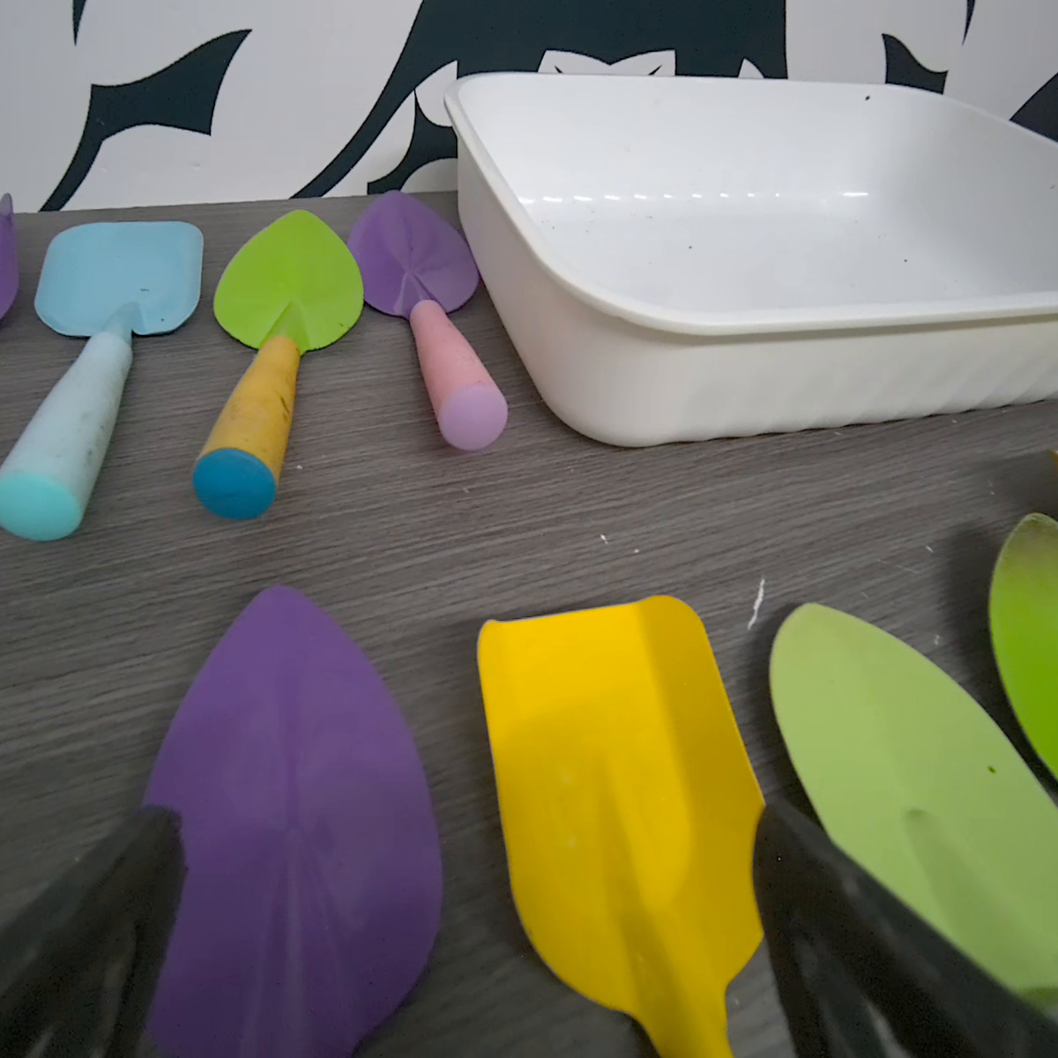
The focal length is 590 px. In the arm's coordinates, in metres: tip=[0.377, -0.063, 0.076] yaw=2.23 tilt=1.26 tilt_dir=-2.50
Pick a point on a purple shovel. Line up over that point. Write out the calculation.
Purple shovel: at (286, 765)
Where the gripper would land: (439, 932)
Offset right in the image ≈ -0.040 m
Offset up in the image ≈ 0.031 m
Image right, in the arm's axes = (cos(yaw), sin(yaw)) = (cos(2.23), sin(2.23)) = (-0.612, 0.790)
Image up, in the arm's axes = (-sin(yaw), cos(yaw)) = (-0.790, -0.612)
Move = offset right · image right + offset up · image up = -0.040 · (-0.612, 0.790) + 0.031 · (-0.790, -0.612) = (0.000, -0.051) m
Target = tip + move = (0.377, -0.063) + (0.000, -0.051) = (0.377, -0.114) m
Distance to move = √(0.000² + (-0.051)²) = 0.051 m
Already lined up (within 0.02 m)? 0.051 ≥ 0.02, so no
